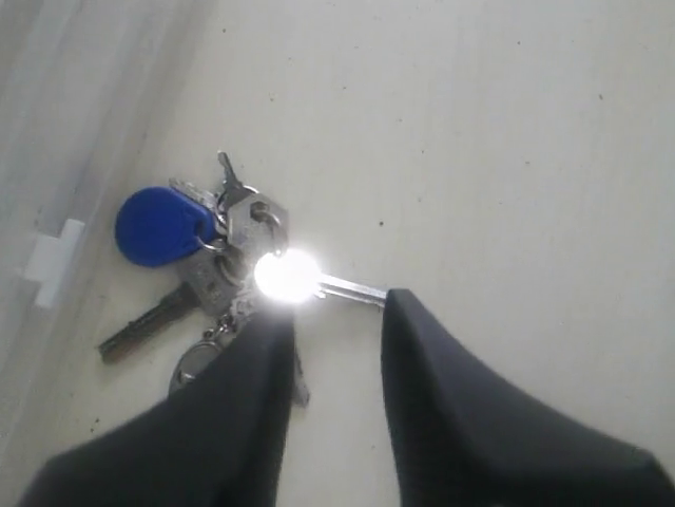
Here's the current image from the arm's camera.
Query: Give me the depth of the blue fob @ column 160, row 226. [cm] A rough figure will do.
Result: 20 centimeters
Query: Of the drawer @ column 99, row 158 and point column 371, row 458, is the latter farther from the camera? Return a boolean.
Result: false
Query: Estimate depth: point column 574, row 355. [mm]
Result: 181 millimeters
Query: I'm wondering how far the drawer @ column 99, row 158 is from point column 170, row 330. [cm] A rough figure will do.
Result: 8 centimeters
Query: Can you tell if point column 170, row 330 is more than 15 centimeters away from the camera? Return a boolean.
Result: true
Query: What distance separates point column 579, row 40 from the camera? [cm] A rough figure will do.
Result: 21 centimeters
